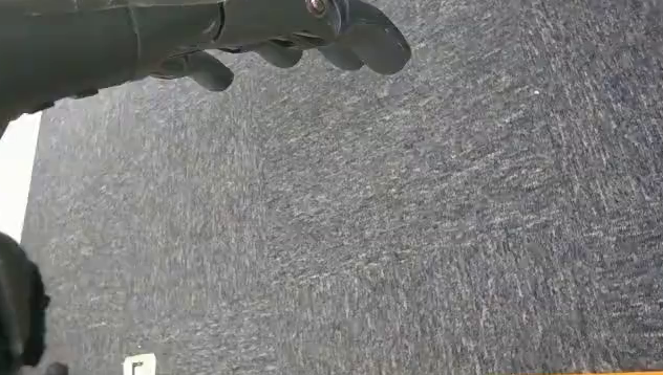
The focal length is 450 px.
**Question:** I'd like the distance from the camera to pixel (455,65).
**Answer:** 70.1 centimetres

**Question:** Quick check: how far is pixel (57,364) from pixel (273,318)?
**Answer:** 86.0 centimetres

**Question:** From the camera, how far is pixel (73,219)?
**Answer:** 137.0 centimetres

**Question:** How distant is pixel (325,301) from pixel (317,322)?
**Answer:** 3.8 centimetres

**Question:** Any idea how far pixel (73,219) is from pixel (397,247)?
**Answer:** 115.4 centimetres

